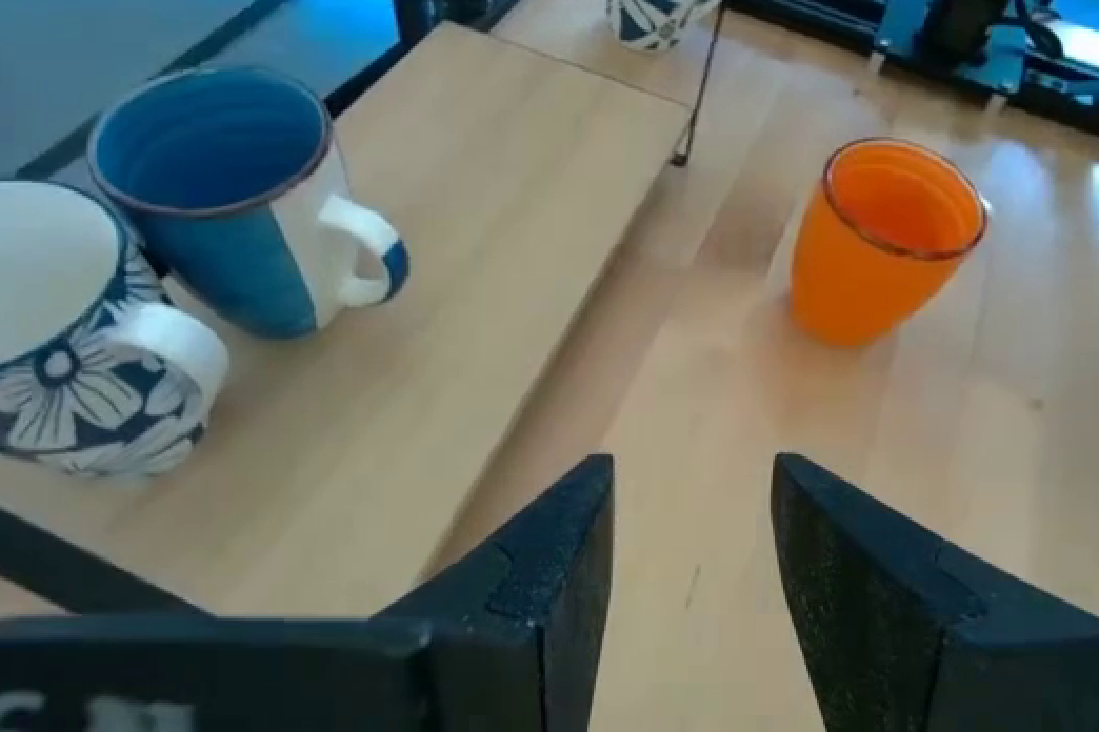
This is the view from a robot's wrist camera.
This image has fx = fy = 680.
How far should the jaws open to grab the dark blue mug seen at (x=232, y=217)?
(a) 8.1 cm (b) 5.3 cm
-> a
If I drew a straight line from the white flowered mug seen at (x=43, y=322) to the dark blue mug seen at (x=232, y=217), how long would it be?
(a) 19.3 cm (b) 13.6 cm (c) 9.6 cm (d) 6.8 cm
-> d
